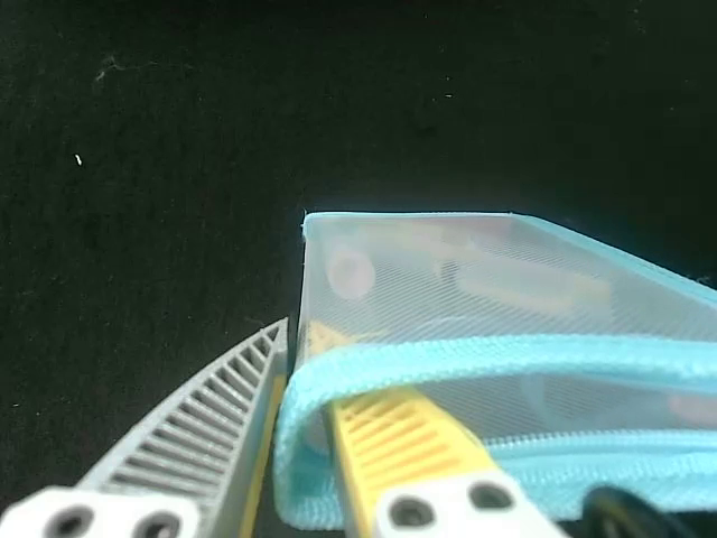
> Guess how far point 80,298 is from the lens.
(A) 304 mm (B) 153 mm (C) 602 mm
(A) 304 mm
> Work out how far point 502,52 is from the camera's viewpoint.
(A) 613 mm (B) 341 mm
(B) 341 mm
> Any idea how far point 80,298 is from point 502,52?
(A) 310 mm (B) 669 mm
(A) 310 mm
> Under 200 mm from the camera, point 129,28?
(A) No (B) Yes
(A) No
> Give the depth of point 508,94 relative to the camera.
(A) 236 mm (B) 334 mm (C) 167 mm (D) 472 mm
(B) 334 mm
